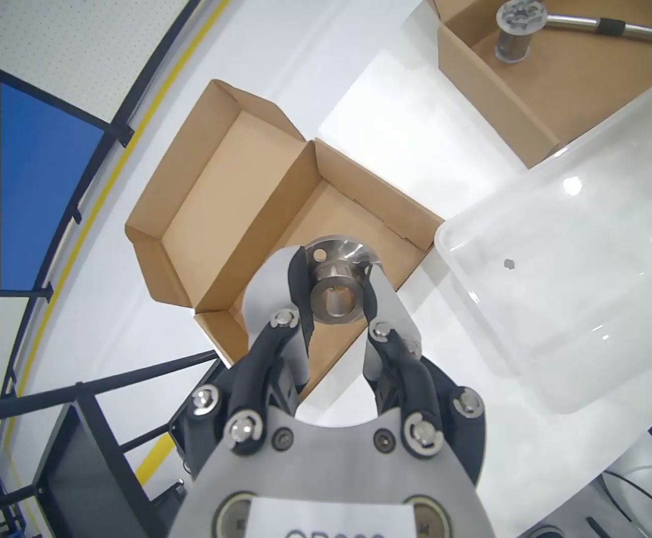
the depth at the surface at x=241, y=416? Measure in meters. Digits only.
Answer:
0.063
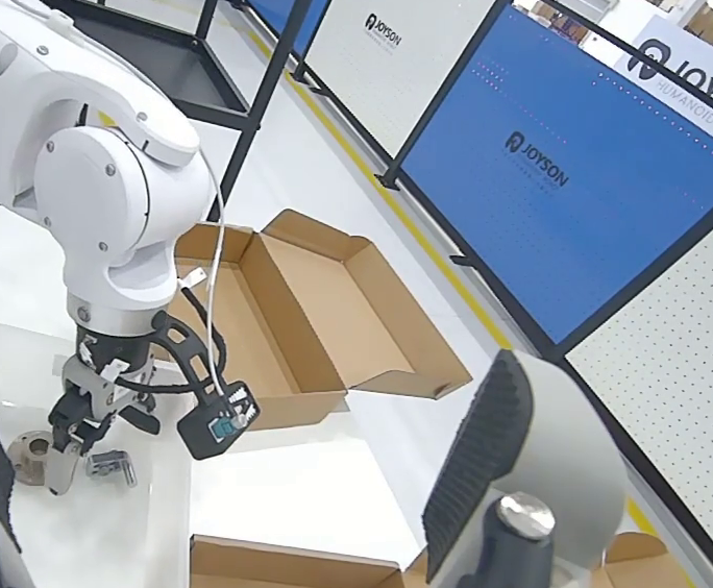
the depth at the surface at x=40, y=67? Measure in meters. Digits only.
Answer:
0.240
